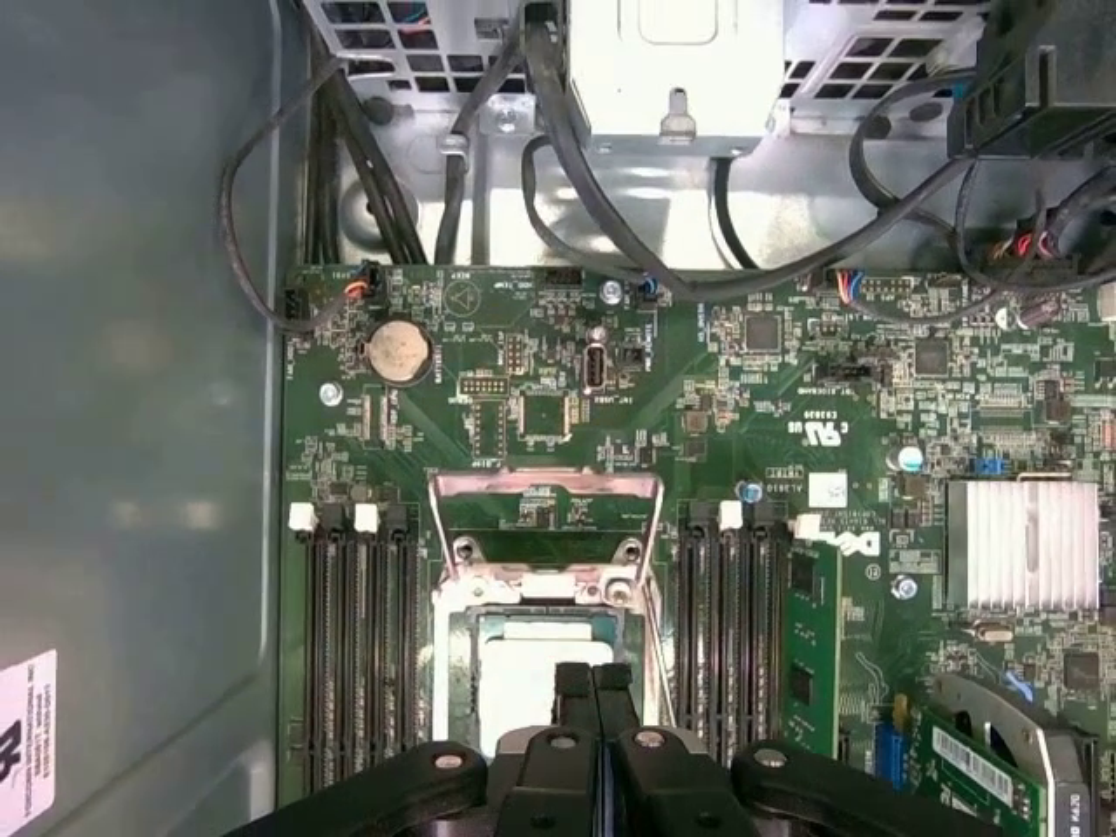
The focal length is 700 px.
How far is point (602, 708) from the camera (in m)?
0.130
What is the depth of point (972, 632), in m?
0.228
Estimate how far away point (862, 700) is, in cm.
23.2
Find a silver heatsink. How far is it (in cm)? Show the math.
Pixel: (1020, 543)
Edges: (1024, 482), (1024, 609)
Span in the image = 609 - 482 = 127 px
Actual span ≈ 4.2 cm
Distance from the camera = focal length · actual span / span in the image = 700 · 4.2 / 127 = 23.1 cm
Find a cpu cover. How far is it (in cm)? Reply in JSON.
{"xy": [544, 483], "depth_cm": 22.8}
